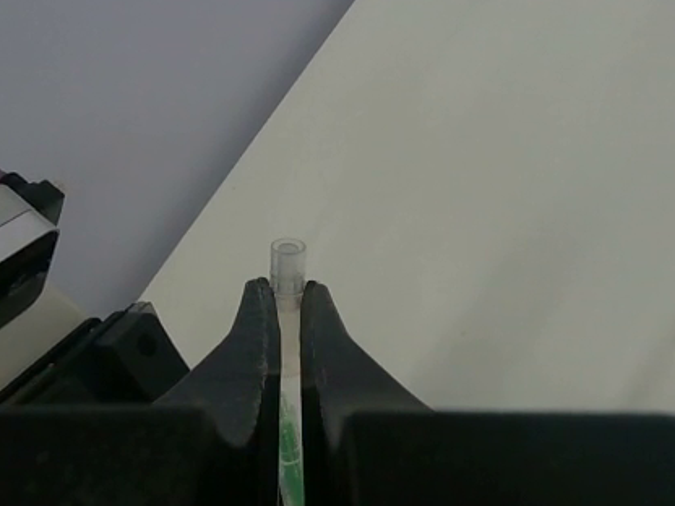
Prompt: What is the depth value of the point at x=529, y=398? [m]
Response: approx. 0.401 meters

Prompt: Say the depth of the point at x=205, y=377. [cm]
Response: approx. 9.1 centimeters

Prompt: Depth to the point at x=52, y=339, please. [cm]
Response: approx. 20.9 centimeters

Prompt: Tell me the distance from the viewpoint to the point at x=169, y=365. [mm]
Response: approx. 215 millimeters

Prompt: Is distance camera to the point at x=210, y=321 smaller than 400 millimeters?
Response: no

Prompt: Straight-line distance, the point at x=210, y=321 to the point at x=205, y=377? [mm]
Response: approx. 555 millimeters

